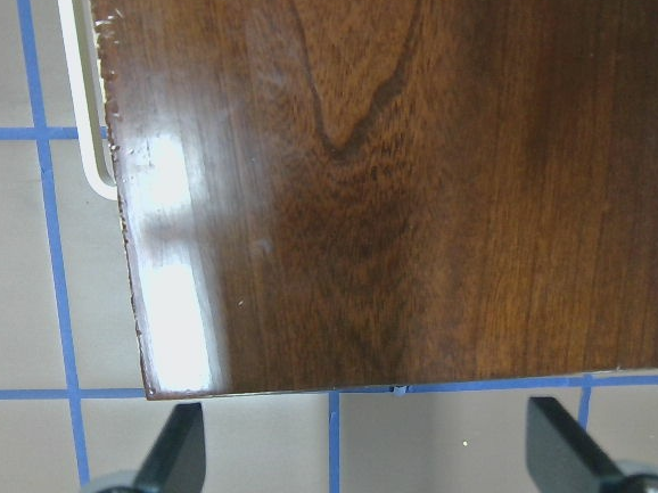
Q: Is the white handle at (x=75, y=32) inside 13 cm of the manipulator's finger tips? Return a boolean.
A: false
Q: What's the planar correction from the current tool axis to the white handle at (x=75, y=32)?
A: left: 14.6 cm, up: 14.5 cm
